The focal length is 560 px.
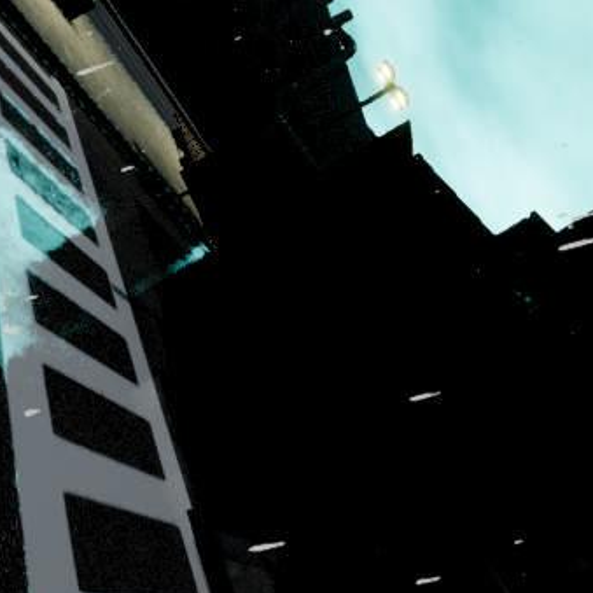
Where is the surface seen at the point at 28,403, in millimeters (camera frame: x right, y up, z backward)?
(-2329, -927, -5306)

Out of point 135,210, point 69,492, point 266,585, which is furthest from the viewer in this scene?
point 135,210

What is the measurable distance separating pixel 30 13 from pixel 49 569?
1302 cm

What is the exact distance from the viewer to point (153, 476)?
21.8 feet

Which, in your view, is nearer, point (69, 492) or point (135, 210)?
point (69, 492)

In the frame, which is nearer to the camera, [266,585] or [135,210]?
[266,585]

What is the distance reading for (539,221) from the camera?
42.3 ft

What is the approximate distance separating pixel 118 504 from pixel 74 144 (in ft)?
26.7

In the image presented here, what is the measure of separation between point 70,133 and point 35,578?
31.3 ft

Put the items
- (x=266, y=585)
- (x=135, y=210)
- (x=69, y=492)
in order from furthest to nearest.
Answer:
(x=135, y=210)
(x=266, y=585)
(x=69, y=492)

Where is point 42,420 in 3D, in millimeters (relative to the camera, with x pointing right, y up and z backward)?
(-2224, -1092, -5343)

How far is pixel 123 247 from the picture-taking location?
10.7m

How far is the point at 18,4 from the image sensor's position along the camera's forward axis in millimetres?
12670

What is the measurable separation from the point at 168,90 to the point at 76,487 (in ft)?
143

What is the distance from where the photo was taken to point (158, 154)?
19451mm

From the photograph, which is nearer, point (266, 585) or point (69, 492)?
point (69, 492)

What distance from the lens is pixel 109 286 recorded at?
28.9 feet

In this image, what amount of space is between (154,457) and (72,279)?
102 inches

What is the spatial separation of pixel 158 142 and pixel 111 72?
9.00 ft

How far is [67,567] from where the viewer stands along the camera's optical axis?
4.56 m

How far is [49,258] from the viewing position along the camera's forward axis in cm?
745

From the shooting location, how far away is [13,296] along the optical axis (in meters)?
6.10

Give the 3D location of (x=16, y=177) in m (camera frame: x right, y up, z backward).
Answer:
(-3.69, 1.62, -7.94)
